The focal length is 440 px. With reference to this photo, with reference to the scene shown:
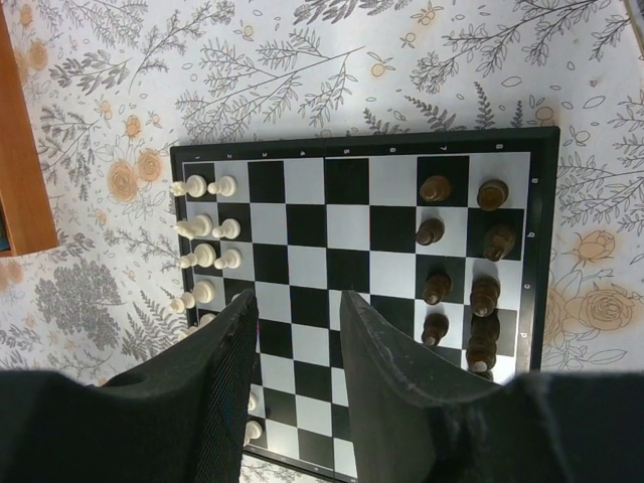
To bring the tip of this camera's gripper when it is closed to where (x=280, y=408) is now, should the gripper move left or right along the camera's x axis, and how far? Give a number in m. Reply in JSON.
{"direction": "left", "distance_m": 0.028}

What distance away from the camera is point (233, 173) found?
13.23 inches

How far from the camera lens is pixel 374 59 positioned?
0.291 meters

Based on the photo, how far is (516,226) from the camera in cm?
26.2

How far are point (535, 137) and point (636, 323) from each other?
12.6 centimetres

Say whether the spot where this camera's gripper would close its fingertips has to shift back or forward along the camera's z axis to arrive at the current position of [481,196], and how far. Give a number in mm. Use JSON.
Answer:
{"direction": "forward", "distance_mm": 91}

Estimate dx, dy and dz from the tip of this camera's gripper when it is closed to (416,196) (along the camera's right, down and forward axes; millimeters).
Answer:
(68, -49, 134)

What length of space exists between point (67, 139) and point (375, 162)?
1.082 ft

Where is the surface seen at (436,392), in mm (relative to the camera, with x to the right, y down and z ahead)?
(17, 23, 66)

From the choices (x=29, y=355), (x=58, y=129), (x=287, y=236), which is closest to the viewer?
(x=287, y=236)

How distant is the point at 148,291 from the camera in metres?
0.427

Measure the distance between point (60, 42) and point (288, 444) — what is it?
430 millimetres

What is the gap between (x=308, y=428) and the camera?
35.7 cm

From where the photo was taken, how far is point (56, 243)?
0.470 meters

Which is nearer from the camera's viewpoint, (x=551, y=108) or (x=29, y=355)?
(x=551, y=108)

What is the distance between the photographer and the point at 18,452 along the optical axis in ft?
0.096

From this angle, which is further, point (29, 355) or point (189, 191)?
point (29, 355)

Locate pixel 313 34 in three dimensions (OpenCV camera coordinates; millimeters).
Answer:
(-6, -145, 305)

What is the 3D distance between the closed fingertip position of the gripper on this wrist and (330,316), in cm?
18.1

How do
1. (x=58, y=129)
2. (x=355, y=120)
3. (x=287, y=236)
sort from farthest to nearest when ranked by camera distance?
1. (x=58, y=129)
2. (x=287, y=236)
3. (x=355, y=120)

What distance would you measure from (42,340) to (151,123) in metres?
0.337

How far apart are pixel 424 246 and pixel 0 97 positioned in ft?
1.455

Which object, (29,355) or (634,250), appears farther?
(29,355)

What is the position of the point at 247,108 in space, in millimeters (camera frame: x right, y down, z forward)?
(-59, -104, 338)

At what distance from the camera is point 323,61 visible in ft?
1.004

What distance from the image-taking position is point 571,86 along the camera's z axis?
0.251 metres

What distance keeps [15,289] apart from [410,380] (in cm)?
60.9
